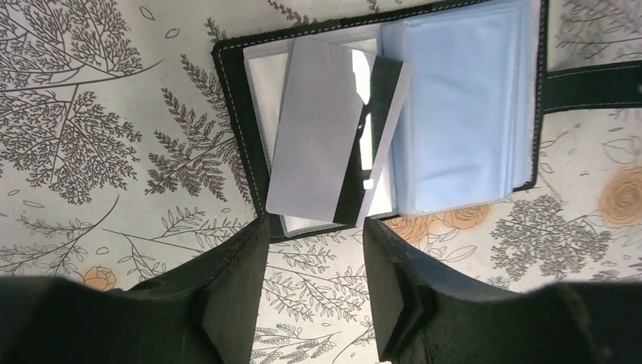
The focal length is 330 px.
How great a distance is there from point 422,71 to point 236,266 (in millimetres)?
116

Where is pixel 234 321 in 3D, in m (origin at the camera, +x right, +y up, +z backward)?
(-0.027, -0.041, -0.098)

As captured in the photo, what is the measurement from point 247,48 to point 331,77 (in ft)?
0.126

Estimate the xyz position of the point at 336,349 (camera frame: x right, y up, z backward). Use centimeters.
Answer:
(0.9, -11.0, -21.8)

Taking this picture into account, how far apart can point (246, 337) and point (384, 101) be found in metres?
0.114

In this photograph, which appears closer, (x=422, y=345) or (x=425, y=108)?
(x=422, y=345)

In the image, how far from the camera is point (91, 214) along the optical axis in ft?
0.551

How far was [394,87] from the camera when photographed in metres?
0.149

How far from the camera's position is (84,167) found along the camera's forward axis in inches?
6.27

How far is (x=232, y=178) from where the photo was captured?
0.556ft

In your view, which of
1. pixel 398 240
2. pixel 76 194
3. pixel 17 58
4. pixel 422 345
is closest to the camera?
pixel 422 345

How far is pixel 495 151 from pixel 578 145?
2.42 inches

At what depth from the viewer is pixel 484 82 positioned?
0.154 m

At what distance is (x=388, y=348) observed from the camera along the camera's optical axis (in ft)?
0.361

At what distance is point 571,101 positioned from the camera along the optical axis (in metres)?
0.167

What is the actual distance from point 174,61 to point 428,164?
0.130 meters

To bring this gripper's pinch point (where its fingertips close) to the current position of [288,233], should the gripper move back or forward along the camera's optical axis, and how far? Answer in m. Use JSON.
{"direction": "forward", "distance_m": 0.027}

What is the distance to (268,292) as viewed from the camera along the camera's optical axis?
19.6cm

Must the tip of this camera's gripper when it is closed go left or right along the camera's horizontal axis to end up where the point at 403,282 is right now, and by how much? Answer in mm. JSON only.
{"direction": "right", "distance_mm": 25}

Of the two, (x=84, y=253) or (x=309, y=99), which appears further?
(x=84, y=253)

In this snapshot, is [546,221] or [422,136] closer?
[422,136]

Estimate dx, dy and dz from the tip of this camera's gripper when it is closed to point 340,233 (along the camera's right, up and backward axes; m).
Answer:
(0.012, -0.009, -0.038)

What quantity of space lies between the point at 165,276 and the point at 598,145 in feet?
0.754

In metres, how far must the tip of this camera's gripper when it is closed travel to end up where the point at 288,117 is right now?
0.052

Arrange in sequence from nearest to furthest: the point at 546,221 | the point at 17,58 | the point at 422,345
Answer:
the point at 422,345
the point at 17,58
the point at 546,221

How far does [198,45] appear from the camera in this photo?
146 mm

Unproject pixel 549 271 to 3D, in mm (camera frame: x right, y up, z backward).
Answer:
(151, -57, -215)
